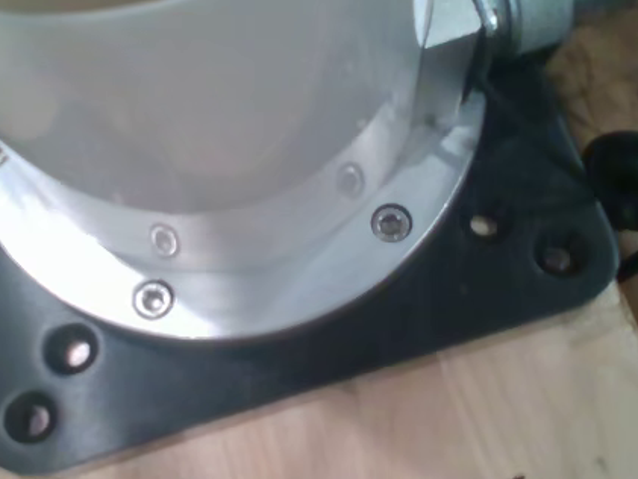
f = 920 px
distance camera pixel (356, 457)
Somewhere near 7.9 in.
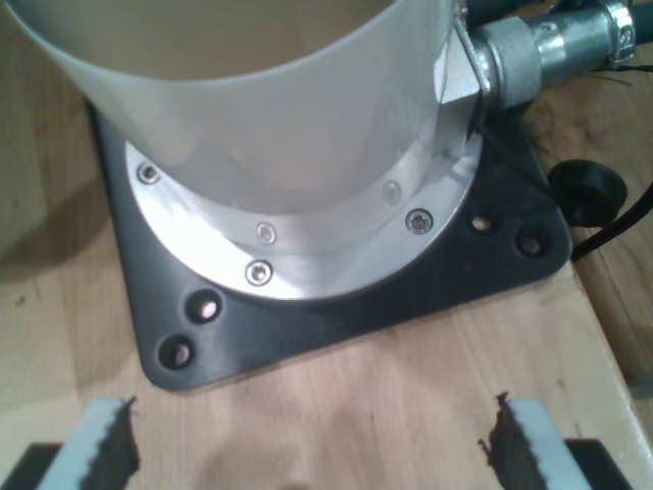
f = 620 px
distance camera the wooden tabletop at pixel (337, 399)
Somewhere near 7.9 in.
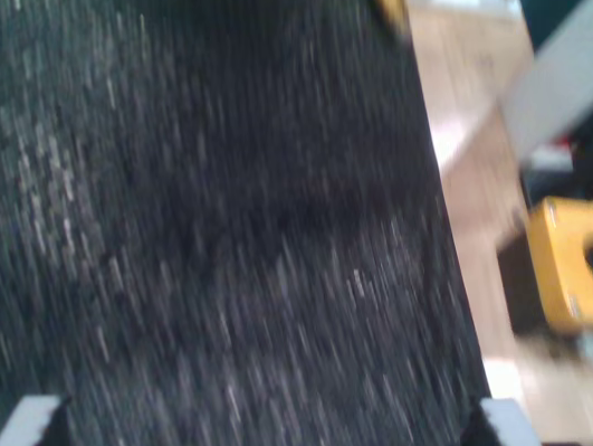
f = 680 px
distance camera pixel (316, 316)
Somewhere near 14.1 in.
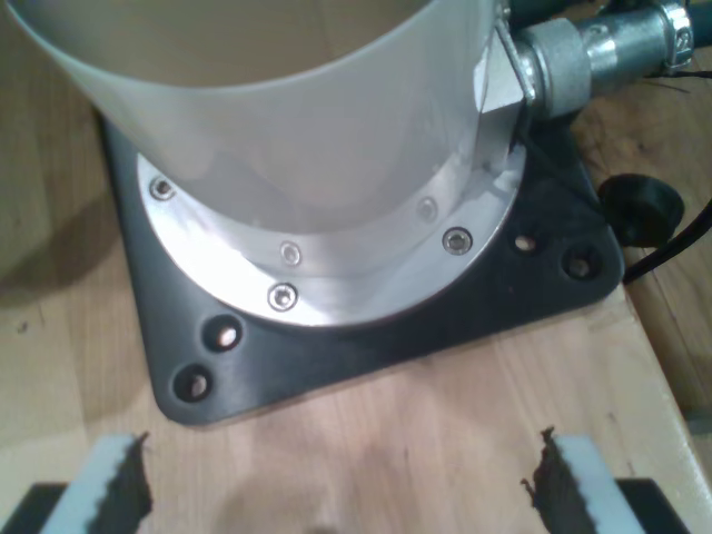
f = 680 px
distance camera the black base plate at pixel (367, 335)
Somewhere near 8.1 in.
